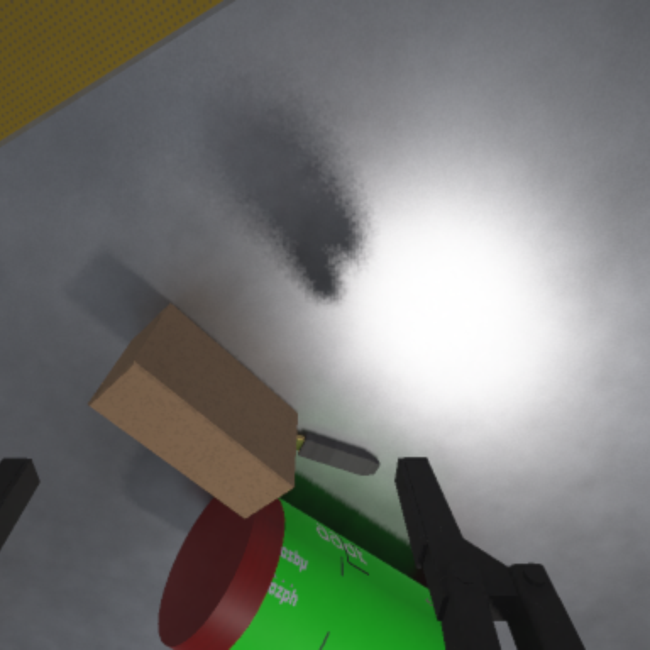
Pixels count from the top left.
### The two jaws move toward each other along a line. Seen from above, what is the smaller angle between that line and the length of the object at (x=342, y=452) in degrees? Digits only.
21

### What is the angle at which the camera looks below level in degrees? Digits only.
62

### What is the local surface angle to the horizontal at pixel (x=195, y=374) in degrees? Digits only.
90

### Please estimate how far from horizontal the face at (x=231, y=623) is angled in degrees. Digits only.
25

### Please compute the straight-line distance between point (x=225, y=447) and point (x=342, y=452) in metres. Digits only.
0.068

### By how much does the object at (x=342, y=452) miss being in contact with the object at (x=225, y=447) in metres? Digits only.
0.005

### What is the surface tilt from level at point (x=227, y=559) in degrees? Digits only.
90

